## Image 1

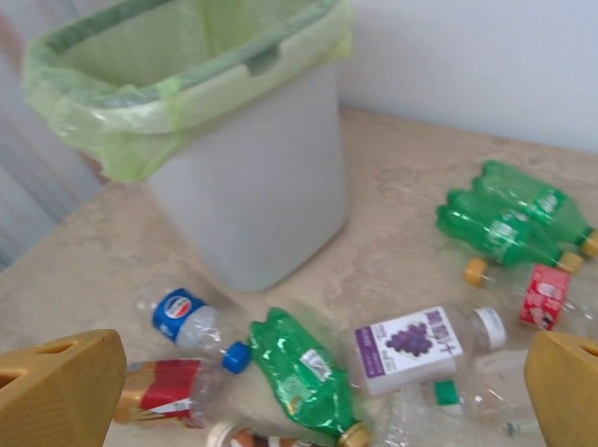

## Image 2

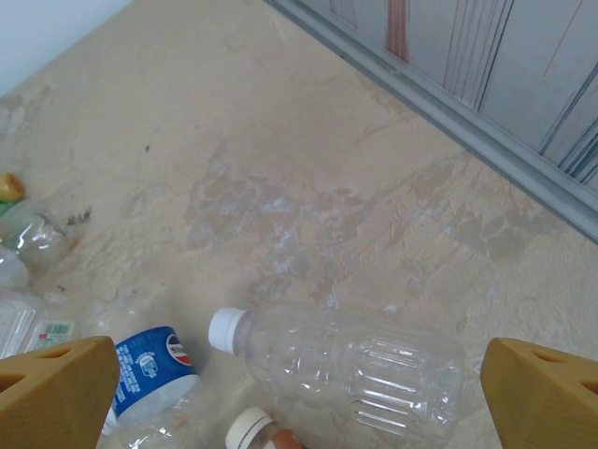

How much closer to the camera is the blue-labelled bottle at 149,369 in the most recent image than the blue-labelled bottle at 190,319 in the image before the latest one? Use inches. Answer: 7.5 inches
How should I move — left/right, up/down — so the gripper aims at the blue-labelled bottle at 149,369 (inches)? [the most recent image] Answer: left 3.9 inches, down 4.9 inches
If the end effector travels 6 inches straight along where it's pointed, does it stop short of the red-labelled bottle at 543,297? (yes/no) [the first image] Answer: yes
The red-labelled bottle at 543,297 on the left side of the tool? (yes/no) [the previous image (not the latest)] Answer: no
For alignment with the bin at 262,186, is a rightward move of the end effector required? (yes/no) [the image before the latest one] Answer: no
